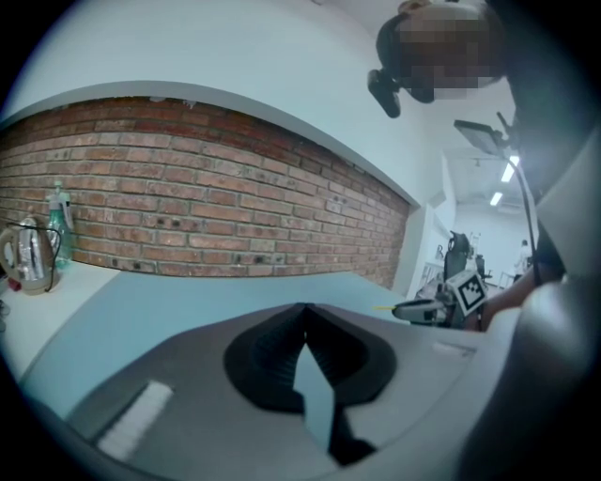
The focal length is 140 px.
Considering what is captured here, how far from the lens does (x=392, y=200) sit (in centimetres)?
110.0

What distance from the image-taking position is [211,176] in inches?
17.59

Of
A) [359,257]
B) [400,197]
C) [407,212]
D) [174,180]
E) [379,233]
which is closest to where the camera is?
[174,180]

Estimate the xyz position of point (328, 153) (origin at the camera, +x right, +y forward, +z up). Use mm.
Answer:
(137, 682, 444)

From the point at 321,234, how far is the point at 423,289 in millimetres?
3294

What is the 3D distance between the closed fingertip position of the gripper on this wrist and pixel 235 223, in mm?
507

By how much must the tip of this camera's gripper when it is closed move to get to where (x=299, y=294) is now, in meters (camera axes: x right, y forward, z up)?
(-0.020, 0.430, -0.172)

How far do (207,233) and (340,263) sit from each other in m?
0.739

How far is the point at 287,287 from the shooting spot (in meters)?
0.573

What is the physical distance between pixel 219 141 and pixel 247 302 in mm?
588

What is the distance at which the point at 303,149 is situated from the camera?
1.998ft

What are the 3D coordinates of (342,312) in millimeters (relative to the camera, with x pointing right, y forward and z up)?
(28, 91, -53)

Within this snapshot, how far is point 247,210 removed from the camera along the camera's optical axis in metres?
0.540

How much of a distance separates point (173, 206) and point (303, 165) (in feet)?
1.849

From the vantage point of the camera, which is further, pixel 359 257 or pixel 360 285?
pixel 359 257

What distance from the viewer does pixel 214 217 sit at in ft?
1.578

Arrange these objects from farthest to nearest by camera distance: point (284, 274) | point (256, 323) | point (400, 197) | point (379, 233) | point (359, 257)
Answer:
point (400, 197) > point (379, 233) > point (359, 257) > point (284, 274) > point (256, 323)

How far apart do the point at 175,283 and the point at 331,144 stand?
848mm

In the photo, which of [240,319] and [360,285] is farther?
[360,285]

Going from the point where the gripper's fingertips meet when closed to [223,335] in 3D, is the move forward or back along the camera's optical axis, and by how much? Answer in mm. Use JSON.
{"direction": "back", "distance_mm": 51}

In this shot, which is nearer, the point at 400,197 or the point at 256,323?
the point at 256,323

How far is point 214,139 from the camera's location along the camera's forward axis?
1.374ft

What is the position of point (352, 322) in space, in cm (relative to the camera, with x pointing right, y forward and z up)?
(3.0, 7.4, -5.0)

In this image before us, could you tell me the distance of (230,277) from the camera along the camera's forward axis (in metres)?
0.549

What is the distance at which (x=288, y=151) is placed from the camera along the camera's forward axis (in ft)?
1.889

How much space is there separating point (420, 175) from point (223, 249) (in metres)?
1.664

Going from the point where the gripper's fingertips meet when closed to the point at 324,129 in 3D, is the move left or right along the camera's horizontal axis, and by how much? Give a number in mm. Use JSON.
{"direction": "right", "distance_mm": 81}
